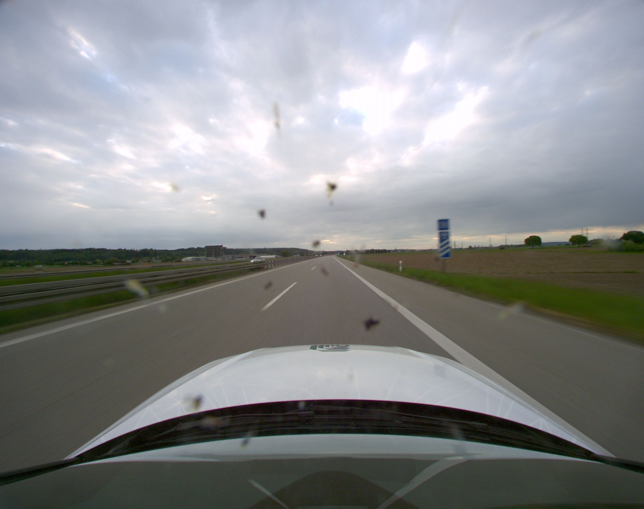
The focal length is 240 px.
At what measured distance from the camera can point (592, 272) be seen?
96.8 feet

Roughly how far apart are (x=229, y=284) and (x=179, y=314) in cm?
665

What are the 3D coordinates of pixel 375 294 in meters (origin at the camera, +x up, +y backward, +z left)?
(-1.55, -9.24, -1.86)

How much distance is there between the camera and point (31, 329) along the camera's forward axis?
5104 mm

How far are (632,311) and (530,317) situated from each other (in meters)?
1.54

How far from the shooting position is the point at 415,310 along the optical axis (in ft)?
21.1

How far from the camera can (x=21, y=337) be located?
460 cm

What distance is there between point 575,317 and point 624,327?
832 millimetres

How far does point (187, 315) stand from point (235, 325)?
1.82m

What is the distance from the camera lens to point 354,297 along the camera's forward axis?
27.7 ft

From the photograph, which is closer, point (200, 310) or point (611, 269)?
point (200, 310)

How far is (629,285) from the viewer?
2053 cm

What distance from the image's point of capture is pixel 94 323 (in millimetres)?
5548

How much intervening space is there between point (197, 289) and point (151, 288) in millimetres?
1728

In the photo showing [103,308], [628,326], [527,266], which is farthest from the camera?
[527,266]

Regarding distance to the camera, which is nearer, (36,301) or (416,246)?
(36,301)

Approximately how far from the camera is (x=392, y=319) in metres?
5.60

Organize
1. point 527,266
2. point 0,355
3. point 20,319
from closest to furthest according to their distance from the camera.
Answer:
point 0,355 → point 20,319 → point 527,266

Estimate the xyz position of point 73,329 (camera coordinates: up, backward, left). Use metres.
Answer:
(-1.60, -5.12, 5.37)

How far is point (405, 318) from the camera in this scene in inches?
222

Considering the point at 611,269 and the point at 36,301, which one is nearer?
the point at 36,301

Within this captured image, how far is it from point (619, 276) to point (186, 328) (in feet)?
130

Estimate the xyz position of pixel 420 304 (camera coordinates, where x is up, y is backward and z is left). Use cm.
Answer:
(-152, -722, -280)
